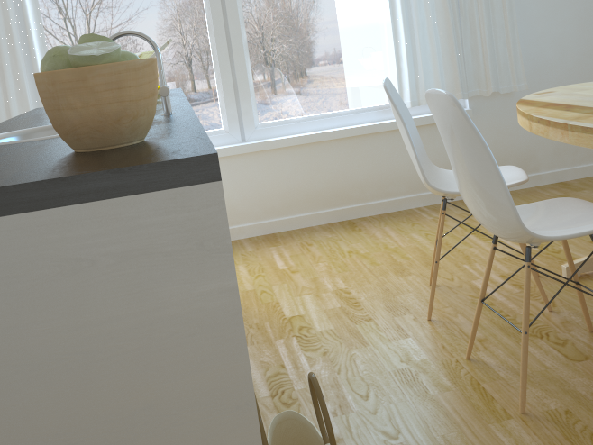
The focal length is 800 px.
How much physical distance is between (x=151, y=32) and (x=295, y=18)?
818 millimetres

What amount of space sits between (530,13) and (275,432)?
12.1ft

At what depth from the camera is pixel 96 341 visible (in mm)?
1134

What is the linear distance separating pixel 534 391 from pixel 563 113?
3.02ft

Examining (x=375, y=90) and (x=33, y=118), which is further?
(x=375, y=90)

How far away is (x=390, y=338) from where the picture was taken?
2.88 m

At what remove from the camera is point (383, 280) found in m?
3.53

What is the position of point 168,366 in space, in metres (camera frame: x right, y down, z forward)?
(-0.18, 0.20, 1.16)

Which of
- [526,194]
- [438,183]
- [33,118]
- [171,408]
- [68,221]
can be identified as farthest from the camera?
[526,194]

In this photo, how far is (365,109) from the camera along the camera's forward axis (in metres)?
4.70

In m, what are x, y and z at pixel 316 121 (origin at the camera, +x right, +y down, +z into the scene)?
(0.12, -0.60, 4.65)

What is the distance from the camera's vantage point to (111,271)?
1117 mm

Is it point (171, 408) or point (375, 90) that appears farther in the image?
point (375, 90)

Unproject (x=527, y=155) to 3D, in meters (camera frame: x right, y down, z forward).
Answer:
(1.43, -0.41, 4.85)

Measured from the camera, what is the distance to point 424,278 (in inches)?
137

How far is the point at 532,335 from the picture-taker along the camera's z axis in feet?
8.92

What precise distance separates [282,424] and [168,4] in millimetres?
3222

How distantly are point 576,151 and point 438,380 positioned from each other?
113 inches

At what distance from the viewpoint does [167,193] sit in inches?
43.6

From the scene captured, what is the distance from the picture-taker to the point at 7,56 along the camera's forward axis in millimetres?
4160

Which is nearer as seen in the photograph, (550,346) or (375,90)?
(550,346)

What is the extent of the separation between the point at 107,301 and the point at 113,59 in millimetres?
408

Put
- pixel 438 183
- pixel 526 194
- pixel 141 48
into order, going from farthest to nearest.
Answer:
pixel 526 194, pixel 141 48, pixel 438 183
